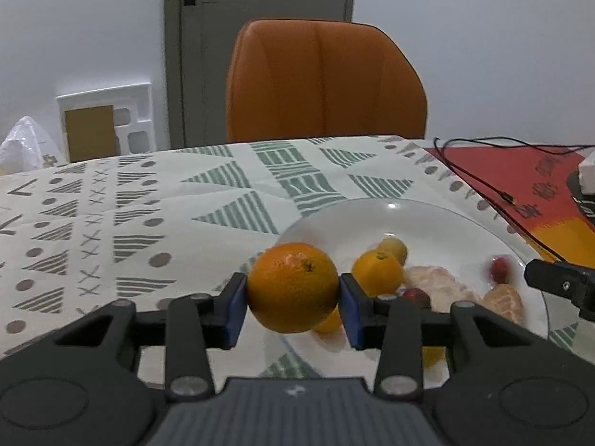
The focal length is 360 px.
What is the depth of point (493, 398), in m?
0.05
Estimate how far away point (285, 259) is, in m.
0.14
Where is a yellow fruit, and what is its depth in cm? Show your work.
Location: (393, 248)
Edges: (381, 240), (407, 257)
Size in the image = sqrt((407 - 381)^2 + (257 - 240)^2) = 31 px
Actual size: about 2.5 cm
Distance from the camera = focal length * actual size / size in the image = 360 * 2.5 / 31 = 29.0 cm
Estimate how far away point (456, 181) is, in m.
0.40
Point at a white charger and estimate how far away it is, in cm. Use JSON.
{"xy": [591, 173], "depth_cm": 43.4}
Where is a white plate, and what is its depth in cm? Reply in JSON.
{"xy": [438, 222], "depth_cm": 29.9}
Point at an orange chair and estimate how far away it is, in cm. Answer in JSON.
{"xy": [323, 83], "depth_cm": 76.5}
